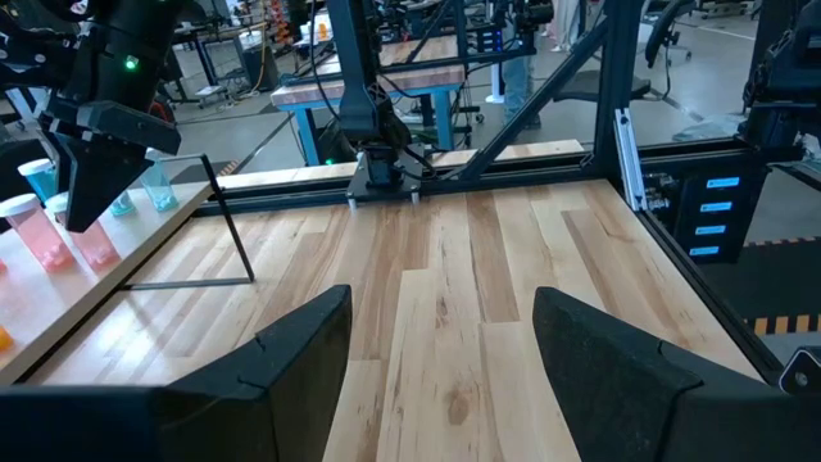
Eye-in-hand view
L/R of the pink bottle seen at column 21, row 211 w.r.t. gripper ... left
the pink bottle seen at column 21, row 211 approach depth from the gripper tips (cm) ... 21.6
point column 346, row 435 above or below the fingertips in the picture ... below
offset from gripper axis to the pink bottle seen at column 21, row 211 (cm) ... left: 32.3 and down: 3.9
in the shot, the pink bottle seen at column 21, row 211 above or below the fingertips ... above
